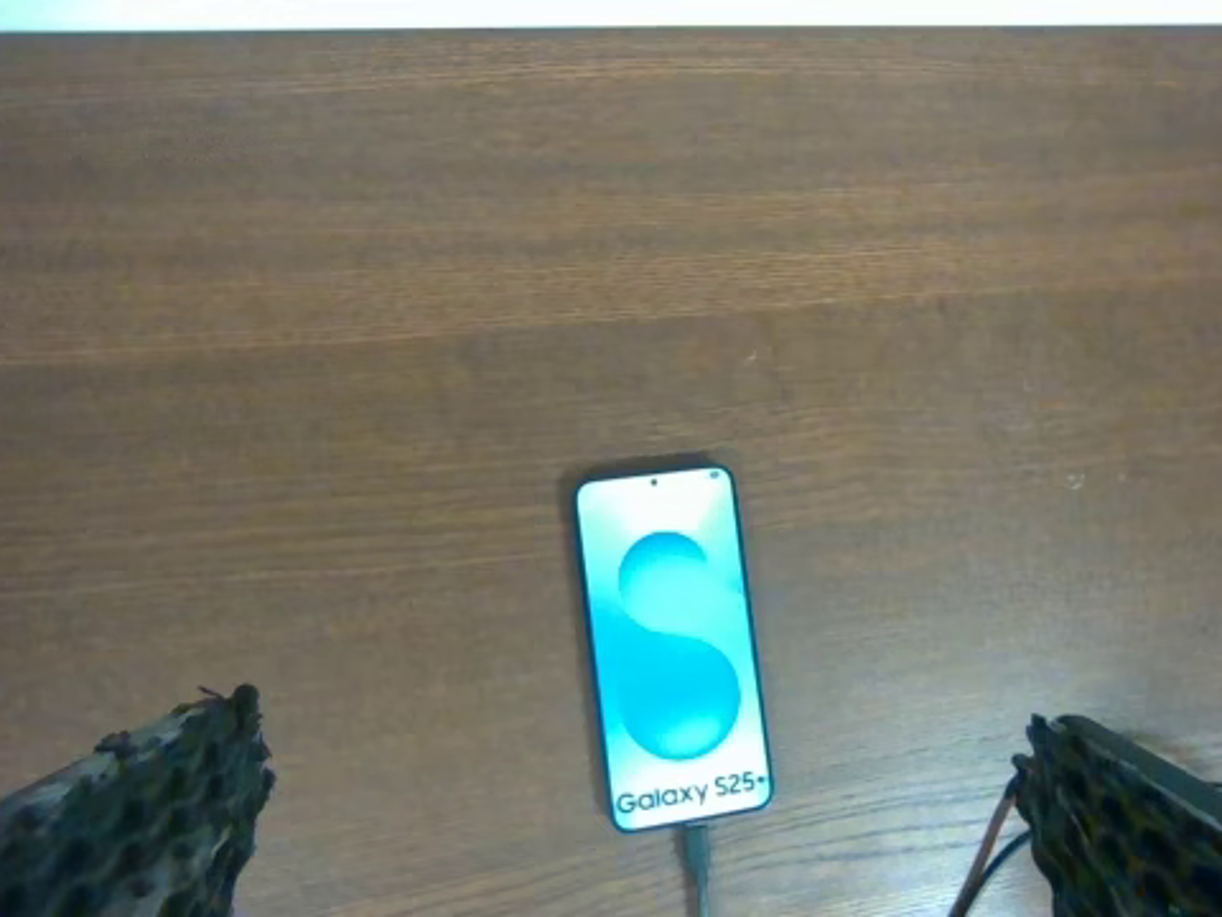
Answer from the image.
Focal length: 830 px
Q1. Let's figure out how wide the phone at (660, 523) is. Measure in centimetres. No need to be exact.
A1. 7 cm

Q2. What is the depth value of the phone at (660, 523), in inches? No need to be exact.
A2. 15 in

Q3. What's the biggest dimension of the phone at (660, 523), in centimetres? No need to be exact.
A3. 16 cm

